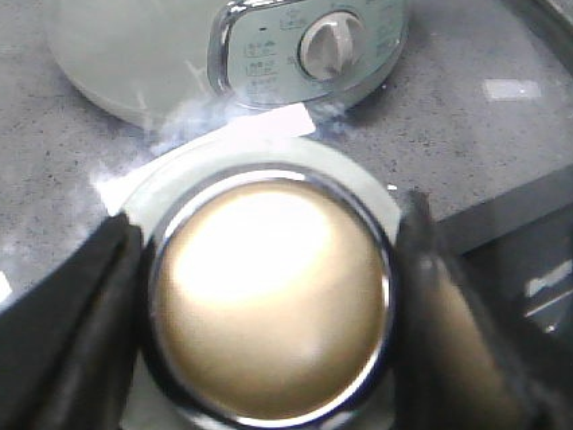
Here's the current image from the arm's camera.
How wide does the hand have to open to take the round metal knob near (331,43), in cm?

4.1 centimeters

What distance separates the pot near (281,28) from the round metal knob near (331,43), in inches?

1.2 inches

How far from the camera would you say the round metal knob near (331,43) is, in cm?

36.1 centimeters

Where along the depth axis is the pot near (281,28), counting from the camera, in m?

0.347 meters

